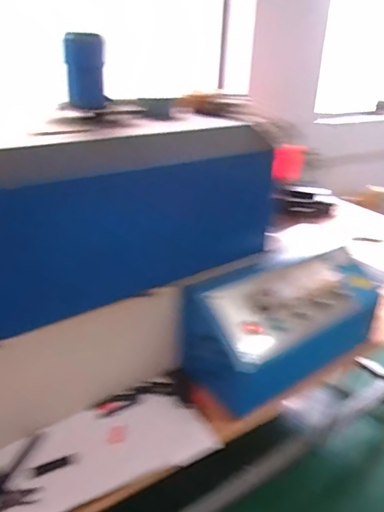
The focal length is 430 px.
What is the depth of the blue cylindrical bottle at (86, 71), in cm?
82.4
